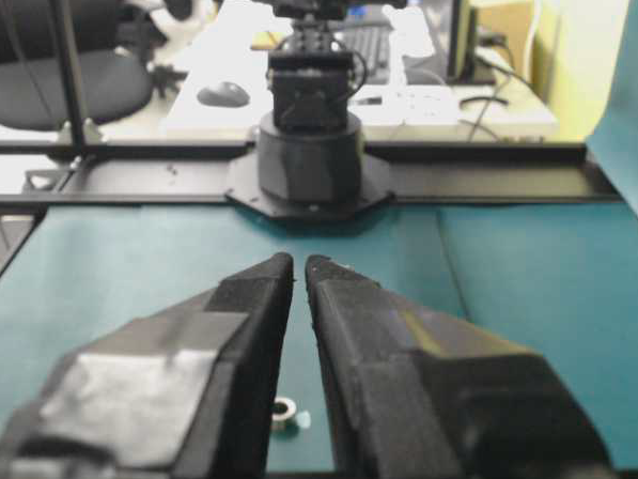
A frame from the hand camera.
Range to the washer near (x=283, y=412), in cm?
52.1 cm.
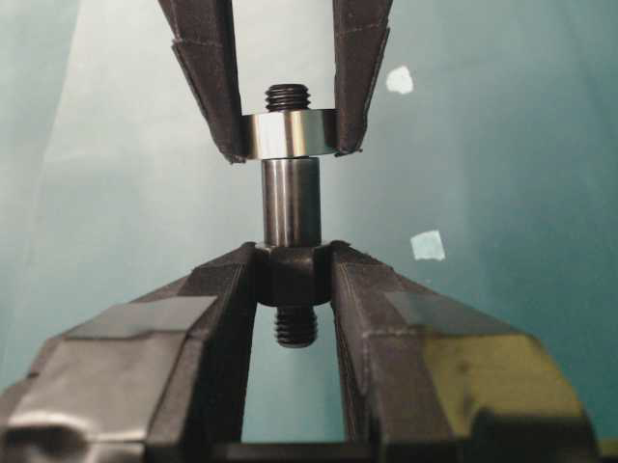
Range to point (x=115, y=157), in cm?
31.0 cm.
